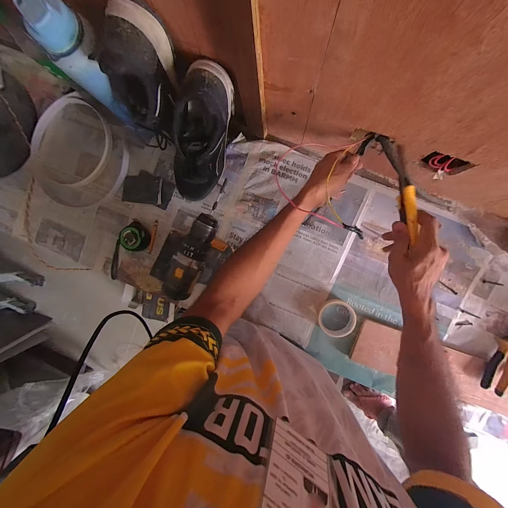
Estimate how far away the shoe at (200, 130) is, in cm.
45.4
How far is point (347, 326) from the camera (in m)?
0.544
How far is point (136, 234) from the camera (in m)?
0.555
